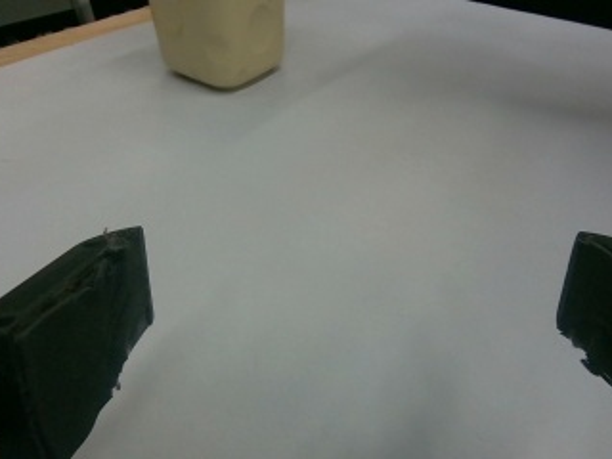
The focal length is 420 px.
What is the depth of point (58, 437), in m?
0.061
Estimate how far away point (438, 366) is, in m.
0.166
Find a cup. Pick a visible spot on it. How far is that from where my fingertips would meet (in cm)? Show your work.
Where the fingertips would meet: pixel (351, 257), depth ≈ 11.4 cm
Cup: pixel (218, 37), depth ≈ 29.4 cm
Ahead = object depth - fingertip depth = 29.4 - 11.4 = 18.0 cm
Right of the fingertips ≈ -7.8 cm
Down from the fingertips ≈ -14.4 cm
Distance = √(ahead² + right² + down²) = √(18.0² + (-7.8)² + (-14.4)²) = 24.3 cm
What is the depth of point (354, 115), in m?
0.308
